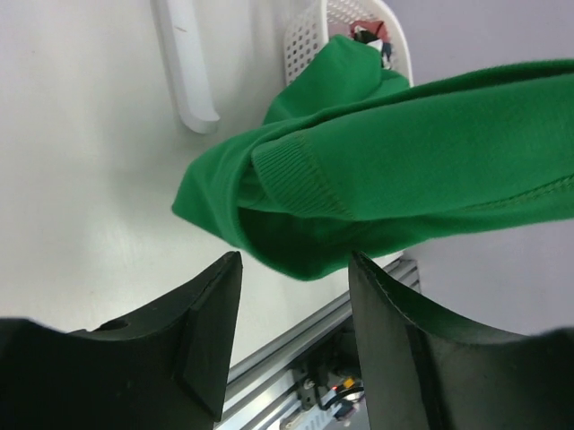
Question: How far forward along the tool axis does the cloth @ (375, 166) sit relative to the gripper's fingertips in inches?
Answer: 0.2

Question: Exercise: find the lateral displacement from the fingertips to the cloth @ (375, 166). (in inches) Positive means left.
Answer: -1.0

Question: is the white basket @ (308, 30) more right than the gripper fingers
Answer yes or no.
Answer: yes

Question: How far in front of the end effector tip, along its axis, is the white basket @ (308, 30) in inches?
Answer: 13.7

